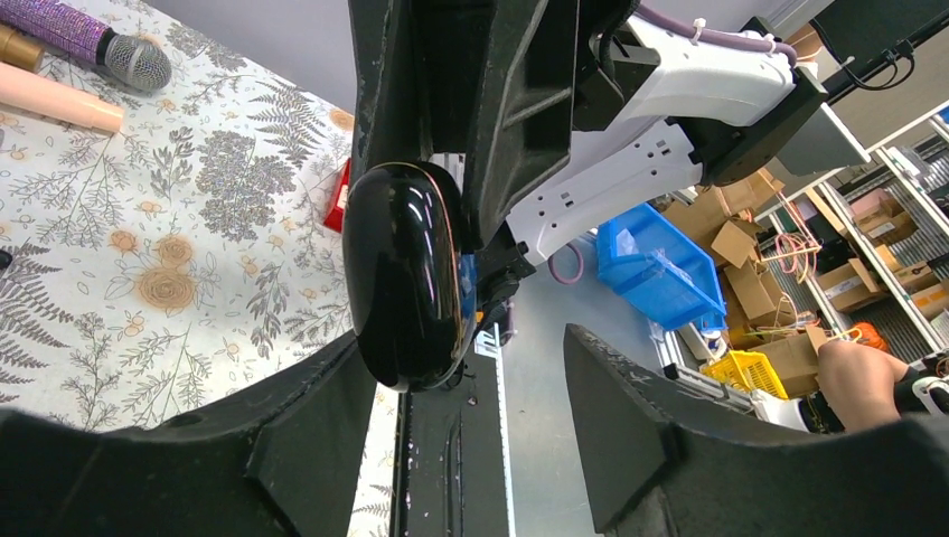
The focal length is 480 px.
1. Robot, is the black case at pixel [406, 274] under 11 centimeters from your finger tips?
Yes.
